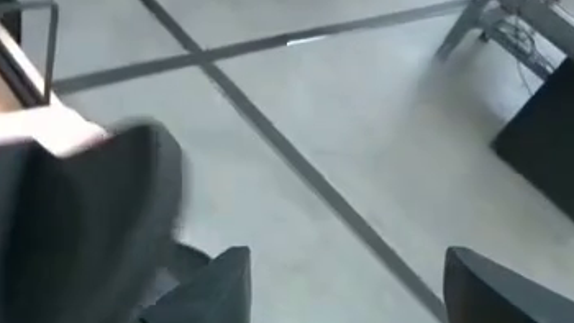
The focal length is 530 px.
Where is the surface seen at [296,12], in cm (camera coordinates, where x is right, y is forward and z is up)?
(5.0, 283.1, 78.0)

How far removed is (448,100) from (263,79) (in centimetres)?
103.8

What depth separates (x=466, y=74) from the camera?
303.5 centimetres

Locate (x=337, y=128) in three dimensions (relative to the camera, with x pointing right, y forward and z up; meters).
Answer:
(0.214, 2.281, 0.138)

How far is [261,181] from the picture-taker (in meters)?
1.921

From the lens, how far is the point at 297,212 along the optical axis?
6.158 ft

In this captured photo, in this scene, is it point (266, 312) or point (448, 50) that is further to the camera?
point (448, 50)

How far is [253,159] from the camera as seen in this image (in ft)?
6.503

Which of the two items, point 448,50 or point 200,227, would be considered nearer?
point 200,227

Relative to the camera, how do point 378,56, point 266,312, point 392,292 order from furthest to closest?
1. point 378,56
2. point 392,292
3. point 266,312

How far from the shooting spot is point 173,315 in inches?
2.99

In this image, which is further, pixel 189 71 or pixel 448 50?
pixel 448 50

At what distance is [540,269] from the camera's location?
2.123 metres

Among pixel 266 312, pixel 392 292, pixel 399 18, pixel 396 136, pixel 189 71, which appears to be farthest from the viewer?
pixel 399 18

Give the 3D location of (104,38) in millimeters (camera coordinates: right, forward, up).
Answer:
(-717, 2153, 483)

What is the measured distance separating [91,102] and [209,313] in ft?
6.418

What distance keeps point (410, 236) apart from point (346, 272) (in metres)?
0.357

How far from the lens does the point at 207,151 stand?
192.9 centimetres

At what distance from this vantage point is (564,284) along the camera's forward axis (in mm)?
2114

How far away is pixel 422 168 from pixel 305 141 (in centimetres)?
54.2

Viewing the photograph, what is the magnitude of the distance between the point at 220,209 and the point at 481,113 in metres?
1.670

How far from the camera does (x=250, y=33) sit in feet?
8.349

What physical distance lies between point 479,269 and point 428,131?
8.213ft
